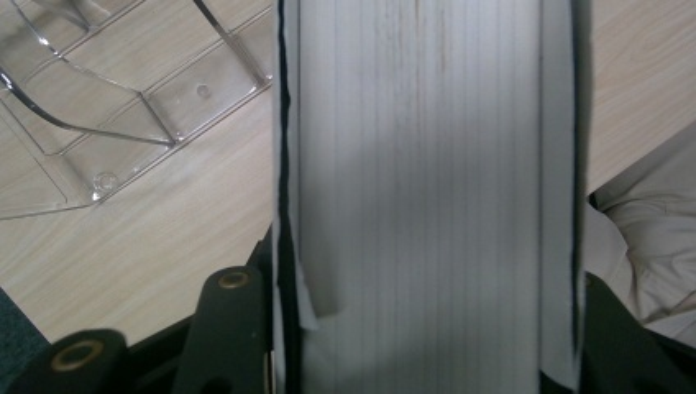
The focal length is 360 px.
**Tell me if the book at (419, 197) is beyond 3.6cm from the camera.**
Yes

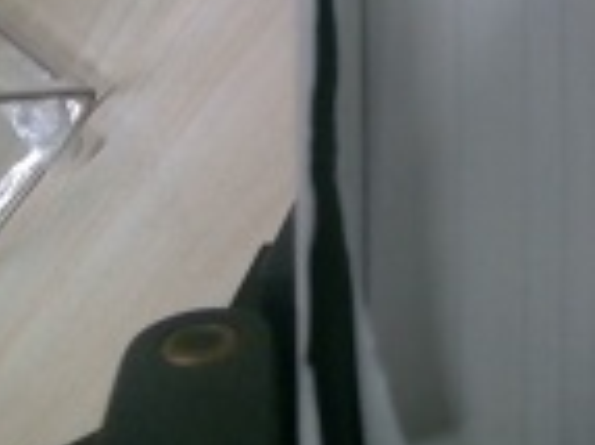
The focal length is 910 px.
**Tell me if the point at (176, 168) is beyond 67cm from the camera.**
No

